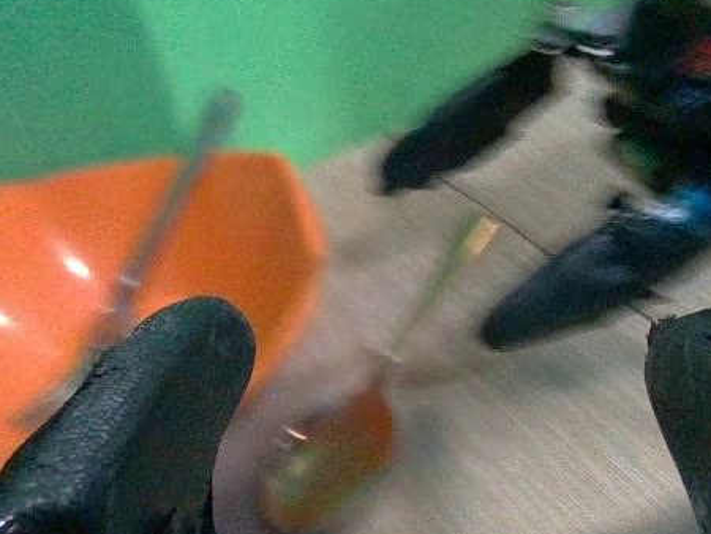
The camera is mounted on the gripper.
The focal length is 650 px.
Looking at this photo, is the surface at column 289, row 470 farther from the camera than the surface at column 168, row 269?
no
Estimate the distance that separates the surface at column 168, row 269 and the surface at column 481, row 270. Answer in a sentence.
distance from the surface at column 168, row 269 to the surface at column 481, row 270 is roughly 15.9 cm
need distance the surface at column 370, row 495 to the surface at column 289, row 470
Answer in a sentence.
The Euclidean distance from the surface at column 370, row 495 to the surface at column 289, row 470 measures 3.5 cm.
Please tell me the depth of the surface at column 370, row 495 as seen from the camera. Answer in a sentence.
The distance from the camera to the surface at column 370, row 495 comes out to 24.3 cm.
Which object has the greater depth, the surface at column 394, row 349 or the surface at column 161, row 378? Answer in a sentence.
Comparing how far the surface at column 394, row 349 and the surface at column 161, row 378 are from the camera, the farther is the surface at column 394, row 349.
